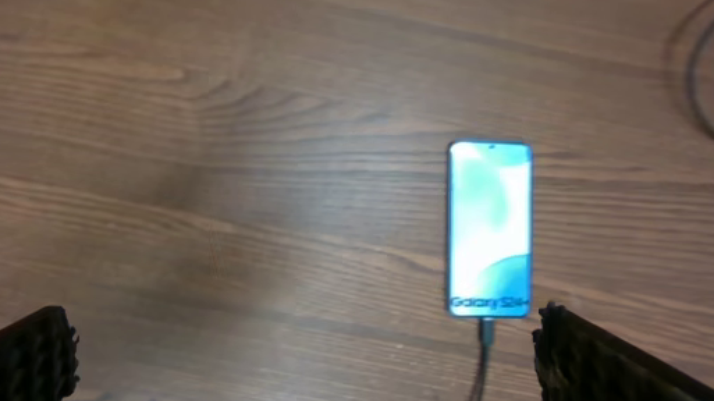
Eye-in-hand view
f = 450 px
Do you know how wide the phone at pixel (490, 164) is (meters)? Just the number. 0.077
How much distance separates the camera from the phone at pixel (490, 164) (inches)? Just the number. 16.0
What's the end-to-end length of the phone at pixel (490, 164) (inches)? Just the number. 6.2
